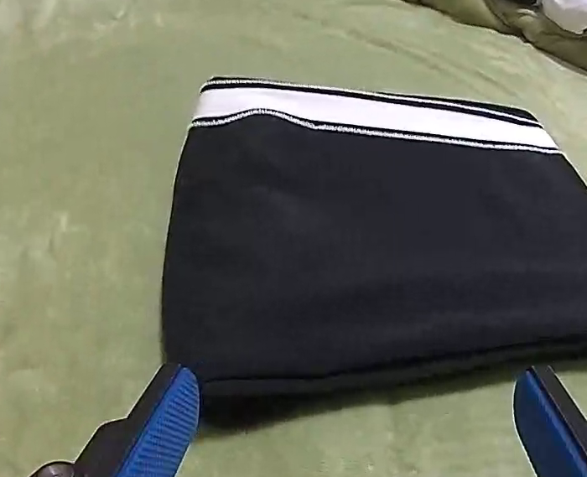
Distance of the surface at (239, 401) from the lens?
27 centimetres.
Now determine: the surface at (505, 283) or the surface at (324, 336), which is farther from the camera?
The surface at (505, 283).
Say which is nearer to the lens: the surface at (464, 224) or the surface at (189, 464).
The surface at (189, 464).
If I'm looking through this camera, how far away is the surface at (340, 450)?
26 centimetres.
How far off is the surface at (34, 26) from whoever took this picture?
61 centimetres.
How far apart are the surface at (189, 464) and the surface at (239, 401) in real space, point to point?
5 centimetres.
